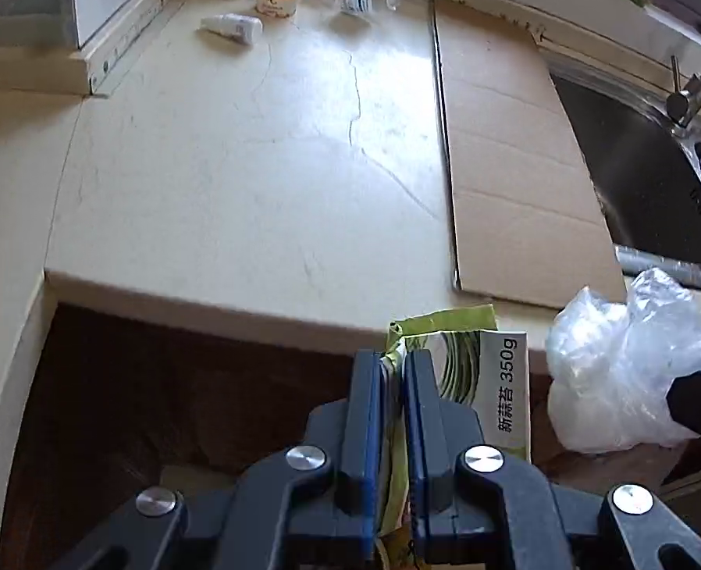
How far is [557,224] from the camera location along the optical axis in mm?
380

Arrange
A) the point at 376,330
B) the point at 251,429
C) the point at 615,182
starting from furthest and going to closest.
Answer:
the point at 615,182
the point at 251,429
the point at 376,330

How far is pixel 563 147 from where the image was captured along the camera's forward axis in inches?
17.79

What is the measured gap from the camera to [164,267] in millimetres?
290

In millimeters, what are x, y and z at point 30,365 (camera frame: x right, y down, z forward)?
(-207, 56, 258)

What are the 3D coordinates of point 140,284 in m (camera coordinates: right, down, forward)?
(-0.131, 0.002, 0.280)

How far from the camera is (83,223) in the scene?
0.958 ft

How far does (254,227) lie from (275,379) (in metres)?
0.14

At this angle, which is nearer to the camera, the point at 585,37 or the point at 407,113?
the point at 407,113

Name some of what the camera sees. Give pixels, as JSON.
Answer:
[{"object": "green packet", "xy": [482, 379]}]

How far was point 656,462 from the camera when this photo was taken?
0.59 metres

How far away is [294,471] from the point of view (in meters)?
0.07

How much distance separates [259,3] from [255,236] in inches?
13.20

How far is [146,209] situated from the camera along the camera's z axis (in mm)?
310

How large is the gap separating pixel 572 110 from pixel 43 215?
2.281ft

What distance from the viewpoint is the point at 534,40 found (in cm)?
59.7

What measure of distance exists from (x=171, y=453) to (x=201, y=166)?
58.5 centimetres

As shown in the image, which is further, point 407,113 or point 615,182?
point 615,182
